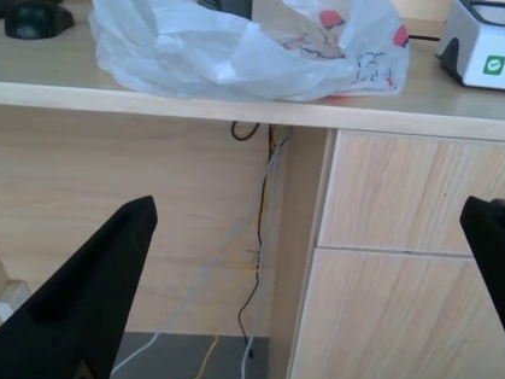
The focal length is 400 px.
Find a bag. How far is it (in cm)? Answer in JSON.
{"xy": [182, 50], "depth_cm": 23.4}
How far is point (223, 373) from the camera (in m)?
1.14
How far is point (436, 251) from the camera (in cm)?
44.6
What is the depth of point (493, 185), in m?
0.39
